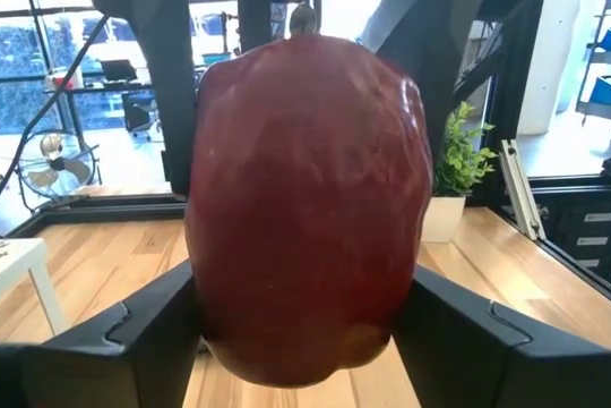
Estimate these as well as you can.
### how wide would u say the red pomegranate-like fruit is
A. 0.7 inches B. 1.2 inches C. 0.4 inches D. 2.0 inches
D.

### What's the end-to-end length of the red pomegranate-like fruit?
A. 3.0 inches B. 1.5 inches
A.

